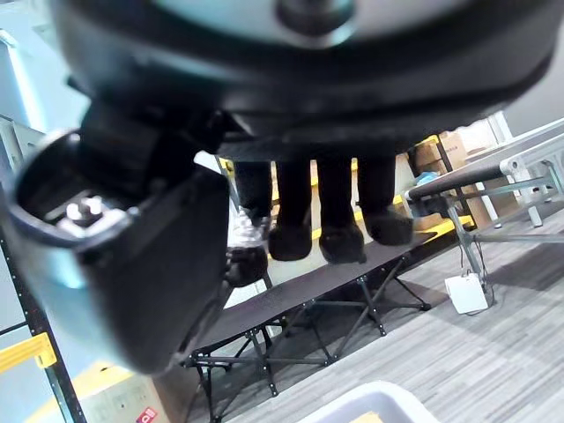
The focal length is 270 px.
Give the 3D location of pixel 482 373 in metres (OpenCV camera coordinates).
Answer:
(0.707, 0.568, 0.967)

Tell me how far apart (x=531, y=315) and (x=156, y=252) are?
1589 millimetres

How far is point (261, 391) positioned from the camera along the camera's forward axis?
1.395 metres

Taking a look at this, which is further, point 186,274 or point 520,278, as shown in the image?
point 520,278

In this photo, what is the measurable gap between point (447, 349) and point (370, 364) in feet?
1.132

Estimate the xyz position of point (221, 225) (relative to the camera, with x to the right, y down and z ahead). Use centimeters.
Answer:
(-2.3, 0.3, 9.3)

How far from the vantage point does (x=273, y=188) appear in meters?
0.121

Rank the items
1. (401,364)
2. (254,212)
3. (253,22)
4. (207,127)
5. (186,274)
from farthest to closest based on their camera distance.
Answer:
1. (401,364)
2. (254,212)
3. (186,274)
4. (207,127)
5. (253,22)

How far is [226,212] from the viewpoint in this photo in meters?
0.093

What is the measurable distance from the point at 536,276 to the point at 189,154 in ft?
6.335

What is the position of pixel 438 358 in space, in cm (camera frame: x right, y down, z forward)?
(63.5, 59.7, 113.2)

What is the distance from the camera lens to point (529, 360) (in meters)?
0.930

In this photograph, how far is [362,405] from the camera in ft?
1.134

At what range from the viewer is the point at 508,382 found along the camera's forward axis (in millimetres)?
884

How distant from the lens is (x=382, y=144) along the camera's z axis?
0.068 m

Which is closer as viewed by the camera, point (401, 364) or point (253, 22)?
point (253, 22)

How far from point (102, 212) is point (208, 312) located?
6.6cm

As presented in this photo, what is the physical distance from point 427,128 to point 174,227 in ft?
0.223

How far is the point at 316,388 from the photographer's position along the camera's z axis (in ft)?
4.117

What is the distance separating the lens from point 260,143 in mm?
72

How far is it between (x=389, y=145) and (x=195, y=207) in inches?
2.22

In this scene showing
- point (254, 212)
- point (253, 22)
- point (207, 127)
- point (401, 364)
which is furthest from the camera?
point (401, 364)
